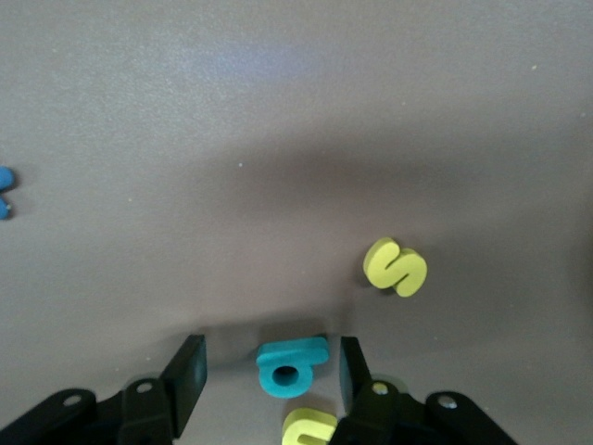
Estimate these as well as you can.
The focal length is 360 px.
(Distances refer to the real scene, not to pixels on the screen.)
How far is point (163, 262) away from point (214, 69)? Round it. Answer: 8 centimetres or so.
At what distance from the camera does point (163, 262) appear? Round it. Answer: Depth: 15 centimetres.
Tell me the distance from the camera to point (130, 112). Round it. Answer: Roughly 14 centimetres from the viewpoint.
